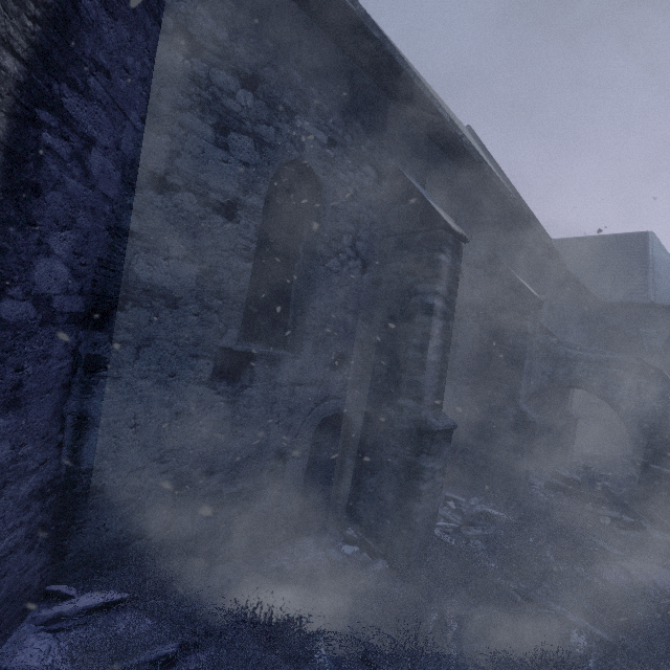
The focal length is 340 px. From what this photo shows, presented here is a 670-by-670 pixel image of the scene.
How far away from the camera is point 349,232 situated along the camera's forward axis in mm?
5223

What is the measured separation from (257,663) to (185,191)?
4.39 metres

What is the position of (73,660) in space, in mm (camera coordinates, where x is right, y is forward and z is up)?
(-2021, 2592, -2515)

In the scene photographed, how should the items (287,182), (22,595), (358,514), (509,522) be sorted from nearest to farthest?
(22,595) → (287,182) → (358,514) → (509,522)

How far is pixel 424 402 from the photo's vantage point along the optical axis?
485cm

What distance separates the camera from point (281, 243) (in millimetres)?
4809

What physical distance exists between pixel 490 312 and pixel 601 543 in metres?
5.09

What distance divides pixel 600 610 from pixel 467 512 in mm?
2447

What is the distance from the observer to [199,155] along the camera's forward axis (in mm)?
3648

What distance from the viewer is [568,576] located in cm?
497

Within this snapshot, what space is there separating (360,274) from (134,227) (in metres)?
3.24

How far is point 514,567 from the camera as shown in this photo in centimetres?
497

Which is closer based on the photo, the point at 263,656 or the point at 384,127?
the point at 263,656

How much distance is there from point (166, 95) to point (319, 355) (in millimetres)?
3529

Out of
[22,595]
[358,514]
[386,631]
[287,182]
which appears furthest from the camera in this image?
[358,514]

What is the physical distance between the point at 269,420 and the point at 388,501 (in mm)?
2172

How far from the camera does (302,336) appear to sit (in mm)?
4867

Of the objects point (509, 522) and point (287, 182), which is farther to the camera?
point (509, 522)

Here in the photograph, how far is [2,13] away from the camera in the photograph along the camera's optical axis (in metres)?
1.91

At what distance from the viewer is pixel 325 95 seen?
466 centimetres

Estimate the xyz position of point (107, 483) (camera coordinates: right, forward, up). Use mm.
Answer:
(-2298, 3381, -1495)

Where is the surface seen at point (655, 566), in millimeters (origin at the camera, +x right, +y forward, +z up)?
(5440, 5680, -3931)

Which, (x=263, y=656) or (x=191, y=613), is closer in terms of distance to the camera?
(x=263, y=656)
